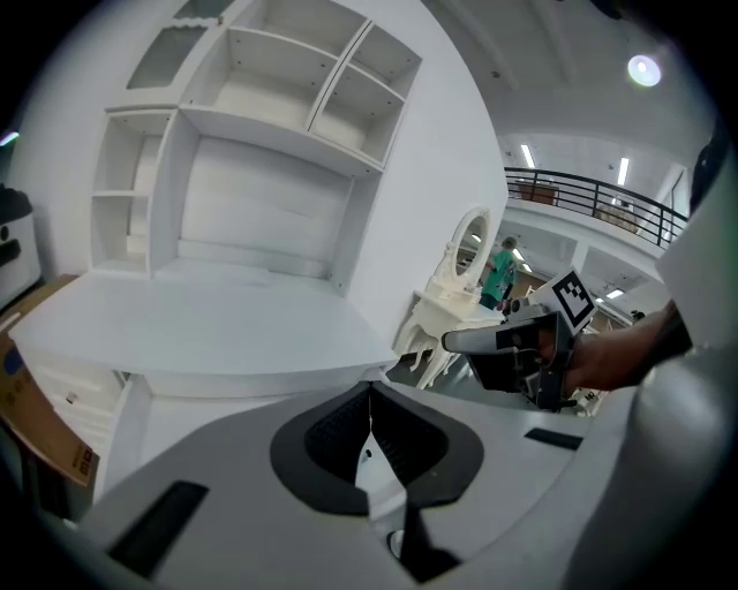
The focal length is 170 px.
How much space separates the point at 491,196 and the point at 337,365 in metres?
1.953

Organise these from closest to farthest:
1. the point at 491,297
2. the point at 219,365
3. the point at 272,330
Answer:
the point at 219,365
the point at 272,330
the point at 491,297

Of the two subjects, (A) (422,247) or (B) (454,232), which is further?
(B) (454,232)

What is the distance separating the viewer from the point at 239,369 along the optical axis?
0.240m

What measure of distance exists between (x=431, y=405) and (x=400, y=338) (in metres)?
1.395

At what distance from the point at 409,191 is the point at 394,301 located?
0.728 metres

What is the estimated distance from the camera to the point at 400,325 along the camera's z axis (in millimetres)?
1402

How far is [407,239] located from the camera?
1.057 m

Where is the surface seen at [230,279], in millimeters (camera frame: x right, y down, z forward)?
(-472, -55, 506)

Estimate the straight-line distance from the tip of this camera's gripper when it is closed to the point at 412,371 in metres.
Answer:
1.664

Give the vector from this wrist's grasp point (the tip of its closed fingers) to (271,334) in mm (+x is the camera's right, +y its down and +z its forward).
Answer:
(-221, 34, 242)

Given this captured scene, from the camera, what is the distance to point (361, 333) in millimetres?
497

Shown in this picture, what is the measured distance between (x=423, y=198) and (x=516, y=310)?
3.332 ft

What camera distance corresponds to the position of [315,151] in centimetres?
50.2

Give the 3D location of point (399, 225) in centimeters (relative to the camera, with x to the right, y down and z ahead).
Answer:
(18.6, -41.6, 98.1)

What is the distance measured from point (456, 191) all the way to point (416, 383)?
5.271ft

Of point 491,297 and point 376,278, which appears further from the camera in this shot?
point 491,297

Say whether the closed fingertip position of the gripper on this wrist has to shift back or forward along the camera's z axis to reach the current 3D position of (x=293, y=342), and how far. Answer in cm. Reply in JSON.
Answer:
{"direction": "forward", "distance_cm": 24.8}

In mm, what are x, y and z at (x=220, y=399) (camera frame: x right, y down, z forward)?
(-317, 225, 276)

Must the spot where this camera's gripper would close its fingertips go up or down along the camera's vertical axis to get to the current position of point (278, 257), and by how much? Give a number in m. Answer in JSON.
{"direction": "up", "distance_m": 0.223}

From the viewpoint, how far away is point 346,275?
28.46 inches

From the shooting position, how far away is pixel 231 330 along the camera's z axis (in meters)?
0.313

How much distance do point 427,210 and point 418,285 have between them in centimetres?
54.4

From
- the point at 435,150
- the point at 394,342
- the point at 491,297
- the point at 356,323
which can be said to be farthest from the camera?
the point at 491,297

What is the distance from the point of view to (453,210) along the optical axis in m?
1.159

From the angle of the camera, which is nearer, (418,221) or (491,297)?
(418,221)

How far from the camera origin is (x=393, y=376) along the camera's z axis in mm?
1452
